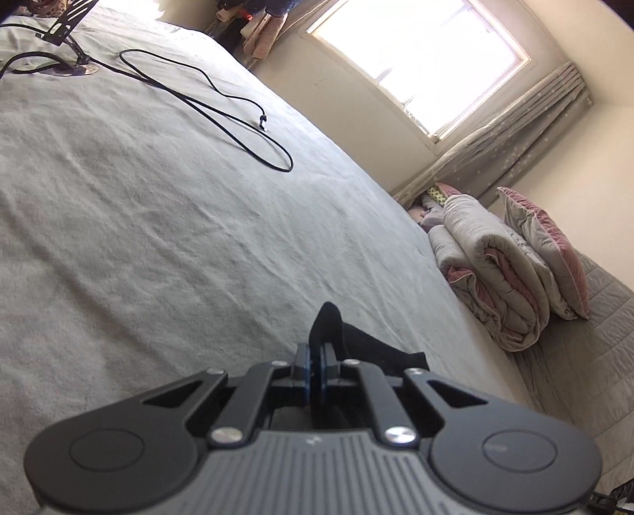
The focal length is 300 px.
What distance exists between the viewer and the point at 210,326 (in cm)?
14.5

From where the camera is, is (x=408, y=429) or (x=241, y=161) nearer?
(x=408, y=429)

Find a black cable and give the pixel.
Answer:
(206,99)

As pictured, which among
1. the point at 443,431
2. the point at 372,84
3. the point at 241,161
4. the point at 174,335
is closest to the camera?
the point at 443,431

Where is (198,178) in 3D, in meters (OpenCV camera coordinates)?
(-0.096, -0.085, 0.227)

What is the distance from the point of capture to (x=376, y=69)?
1.817 meters

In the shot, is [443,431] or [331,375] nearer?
[443,431]

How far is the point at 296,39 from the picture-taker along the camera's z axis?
5.459ft

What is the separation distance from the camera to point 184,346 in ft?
0.413

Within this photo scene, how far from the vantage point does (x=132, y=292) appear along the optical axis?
122 mm

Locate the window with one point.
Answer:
(420, 59)

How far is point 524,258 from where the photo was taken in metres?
0.763

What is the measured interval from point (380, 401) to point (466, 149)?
2.221 meters

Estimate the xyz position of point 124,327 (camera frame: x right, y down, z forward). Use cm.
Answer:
(-8.1, 2.0, 10.8)

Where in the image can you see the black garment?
(356, 344)

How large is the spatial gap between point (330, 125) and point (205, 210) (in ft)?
6.860

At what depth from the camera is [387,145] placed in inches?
78.84

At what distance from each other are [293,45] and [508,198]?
181.3cm

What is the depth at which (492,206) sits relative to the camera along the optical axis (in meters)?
1.932

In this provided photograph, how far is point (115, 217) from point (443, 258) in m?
0.909
